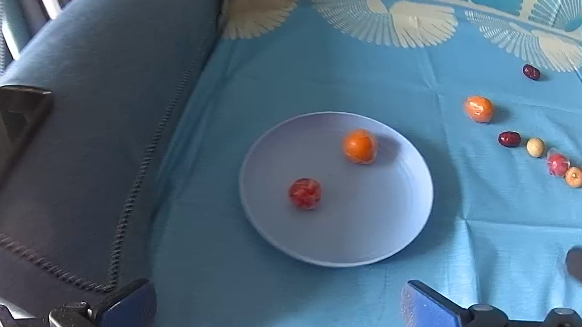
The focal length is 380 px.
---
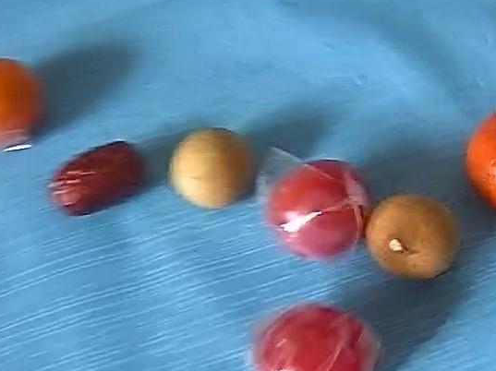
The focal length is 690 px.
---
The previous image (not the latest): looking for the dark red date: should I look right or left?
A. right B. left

A

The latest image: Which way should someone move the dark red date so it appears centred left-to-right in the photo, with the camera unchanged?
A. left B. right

B

